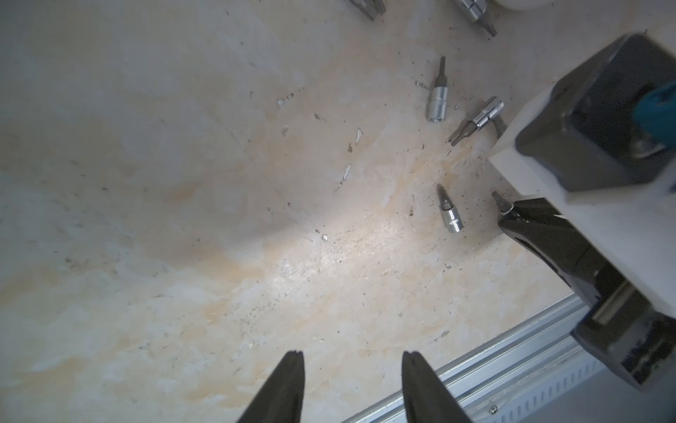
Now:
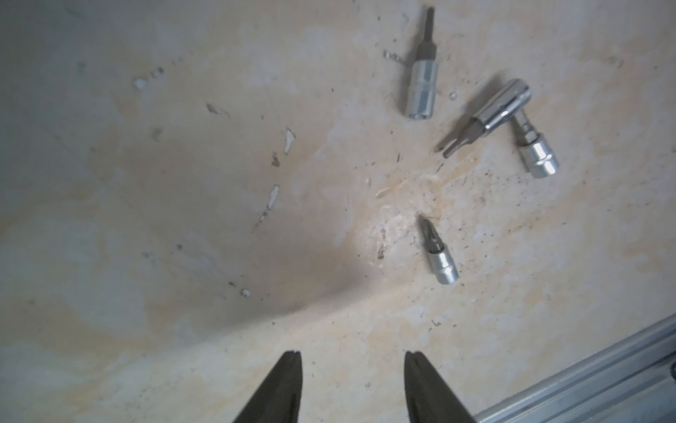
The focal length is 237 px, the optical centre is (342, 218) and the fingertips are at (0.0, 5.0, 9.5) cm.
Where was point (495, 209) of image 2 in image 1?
[485, 181]
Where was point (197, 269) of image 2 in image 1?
[297, 220]
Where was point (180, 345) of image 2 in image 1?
[281, 275]
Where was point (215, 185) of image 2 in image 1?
[314, 163]
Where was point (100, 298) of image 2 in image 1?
[238, 238]
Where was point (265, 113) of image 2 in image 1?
[346, 119]
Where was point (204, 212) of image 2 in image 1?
[305, 181]
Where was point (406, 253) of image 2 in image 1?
[427, 212]
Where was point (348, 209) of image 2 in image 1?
[391, 180]
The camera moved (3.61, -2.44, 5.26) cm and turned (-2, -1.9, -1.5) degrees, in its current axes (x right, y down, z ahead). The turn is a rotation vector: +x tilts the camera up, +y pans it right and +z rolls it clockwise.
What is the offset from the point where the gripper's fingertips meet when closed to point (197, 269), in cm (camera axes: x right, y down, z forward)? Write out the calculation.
Match in image 1: (297, 220)
Lens distortion: small
Without the rotation = (297, 220) rotated by (2, 1.9, 1.5) degrees = (305, 211)
Disparity in x = 305 - 197 = 108 px
Pixels from centre = 305 - 342 = -37 px
Depth = (focal length * move right - pixels from centre * move ahead) / disparity = (237 * 3.61 - (-37) * 5.26) / 108 = (855.57 - (-194.62)) / 108 = 1050.19 / 108 = 9.7 cm
Right of the camera ≈ -6.0 cm
Down from the camera ≈ 1.9 cm
From the fingertips = (right, down, depth) - fingertips = (-6.0, 1.9, 9.7) - (0.0, 5.0, 9.5) = (-6.0, -3.1, 0.2) cm
Is that point where the fingertips would close? no
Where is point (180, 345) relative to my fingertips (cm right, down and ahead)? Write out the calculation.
Match in image 1: (281, 275)
Lens distortion: small
Without the rotation = (281, 275) rotated by (2, 1.9, 1.5) degrees = (288, 264)
Disparity in x = 288 - 180 = 108 px
Pixels from centre = 288 - 342 = -54 px
Depth = (focal length * move right - pixels from centre * move ahead) / disparity = (237 * 3.61 - (-54) * 5.26) / 108 = (855.57 - (-284.04)) / 108 = 1139.61 / 108 = 10.6 cm
Right of the camera ≈ -7.3 cm
Down from the camera ≈ 5.3 cm
From the fingertips = (right, down, depth) - fingertips = (-7.3, 5.3, 10.6) - (0.0, 5.0, 9.5) = (-7.3, 0.3, 1.1) cm
Is that point where the fingertips would close? no
